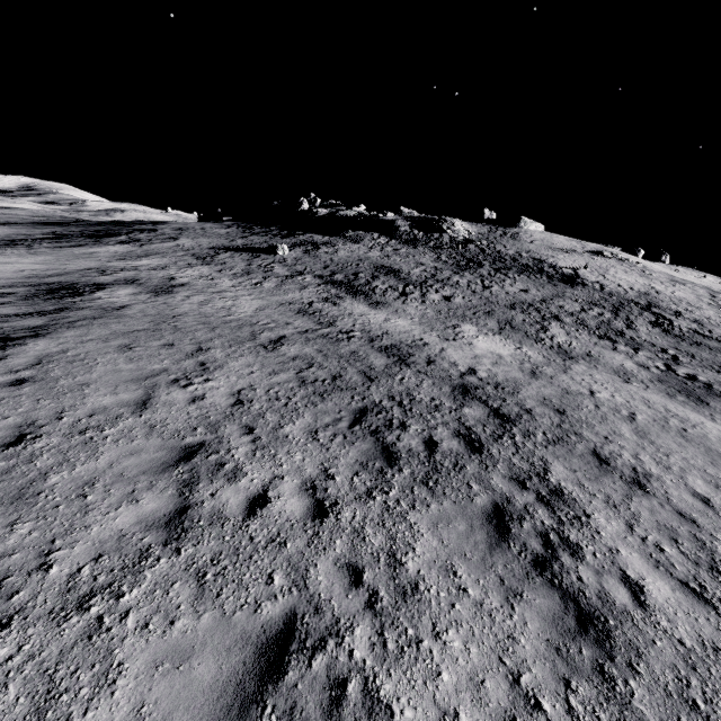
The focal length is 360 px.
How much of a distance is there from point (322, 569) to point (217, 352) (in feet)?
29.2

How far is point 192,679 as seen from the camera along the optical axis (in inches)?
140

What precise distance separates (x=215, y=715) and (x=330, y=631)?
1307mm

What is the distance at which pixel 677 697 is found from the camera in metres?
4.02

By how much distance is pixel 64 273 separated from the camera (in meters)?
21.4

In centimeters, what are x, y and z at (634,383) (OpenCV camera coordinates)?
(1123, 95, 1476)

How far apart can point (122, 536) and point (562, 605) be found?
6125mm

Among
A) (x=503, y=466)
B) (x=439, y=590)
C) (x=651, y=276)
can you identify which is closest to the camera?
(x=439, y=590)

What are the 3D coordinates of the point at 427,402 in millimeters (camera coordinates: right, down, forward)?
(1919, 1209, 10320)

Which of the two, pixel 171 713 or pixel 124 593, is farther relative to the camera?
pixel 124 593

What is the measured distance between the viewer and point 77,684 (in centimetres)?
340

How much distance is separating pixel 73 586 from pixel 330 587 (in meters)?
3.05

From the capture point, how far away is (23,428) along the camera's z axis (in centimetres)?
702

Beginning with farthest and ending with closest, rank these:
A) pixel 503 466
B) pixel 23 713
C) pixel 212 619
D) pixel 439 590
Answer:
pixel 503 466 > pixel 439 590 > pixel 212 619 > pixel 23 713

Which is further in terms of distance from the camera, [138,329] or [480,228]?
[480,228]

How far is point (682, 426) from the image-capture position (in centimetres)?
1103

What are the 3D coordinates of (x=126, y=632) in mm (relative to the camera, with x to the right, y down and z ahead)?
(-2513, 2924, 3875)

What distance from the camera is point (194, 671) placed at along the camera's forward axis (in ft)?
11.8

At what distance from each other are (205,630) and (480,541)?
409 centimetres

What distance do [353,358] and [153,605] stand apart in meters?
9.53

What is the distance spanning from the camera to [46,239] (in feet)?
113

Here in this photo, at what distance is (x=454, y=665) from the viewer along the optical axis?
158 inches

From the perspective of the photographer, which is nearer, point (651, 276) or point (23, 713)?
point (23, 713)
